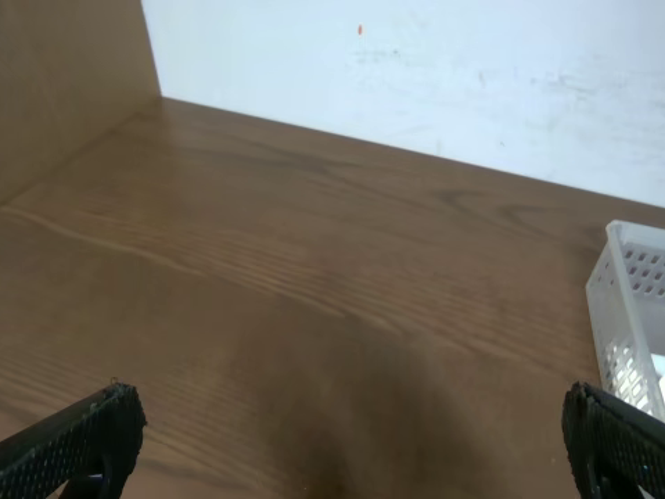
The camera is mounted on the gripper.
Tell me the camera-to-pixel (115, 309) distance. 46.1 centimetres or so.
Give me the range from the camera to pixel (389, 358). About 43.2 centimetres from the camera.
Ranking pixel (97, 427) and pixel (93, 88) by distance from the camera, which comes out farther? pixel (93, 88)
